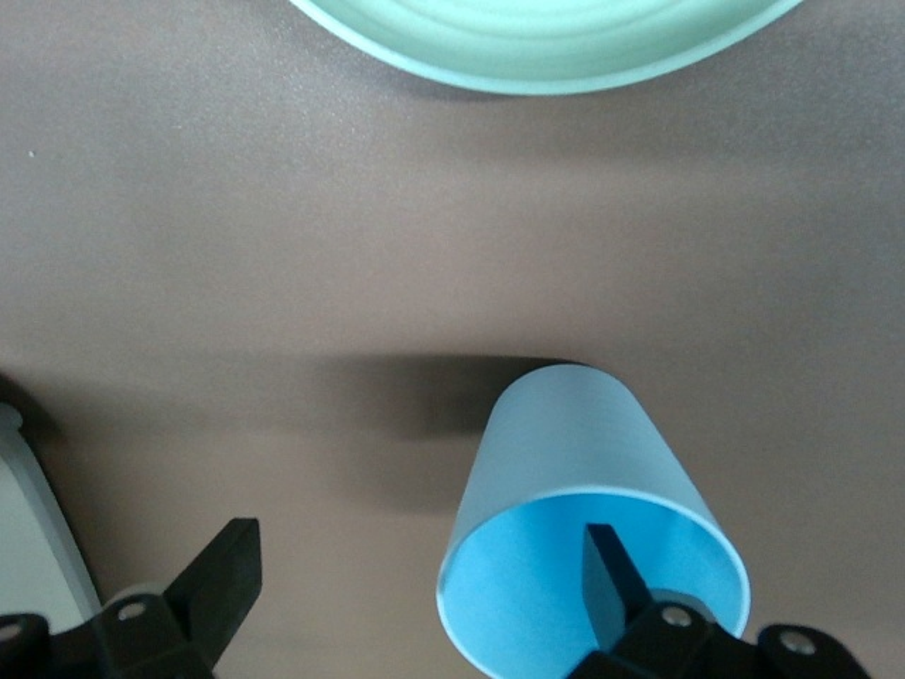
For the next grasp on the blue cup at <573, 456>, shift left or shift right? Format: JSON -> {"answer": "right"}
